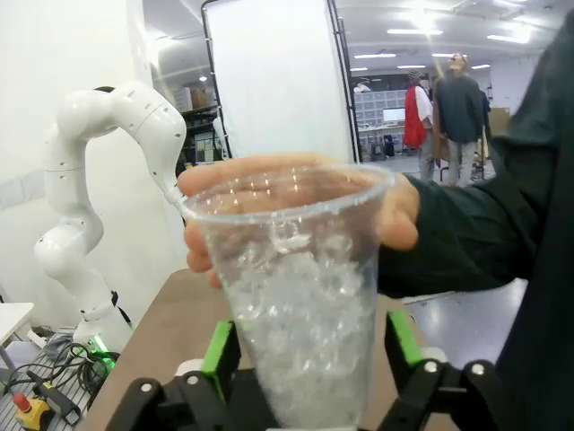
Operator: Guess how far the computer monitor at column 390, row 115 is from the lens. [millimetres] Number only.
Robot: 6131
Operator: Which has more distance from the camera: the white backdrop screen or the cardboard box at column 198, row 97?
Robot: cardboard box
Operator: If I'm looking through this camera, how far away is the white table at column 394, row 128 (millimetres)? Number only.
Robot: 6254
